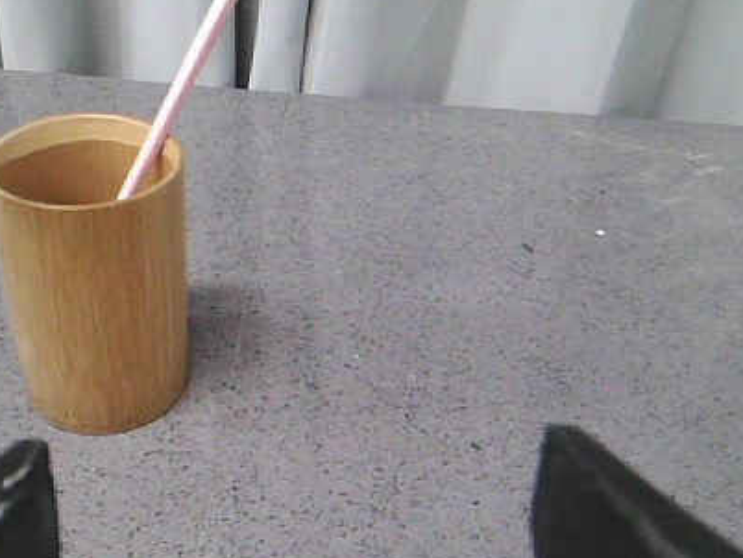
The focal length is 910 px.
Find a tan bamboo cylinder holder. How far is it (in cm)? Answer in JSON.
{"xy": [91, 265], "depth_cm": 36.4}
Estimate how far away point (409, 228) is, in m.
0.581
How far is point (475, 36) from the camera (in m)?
0.723
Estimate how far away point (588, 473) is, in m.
0.100
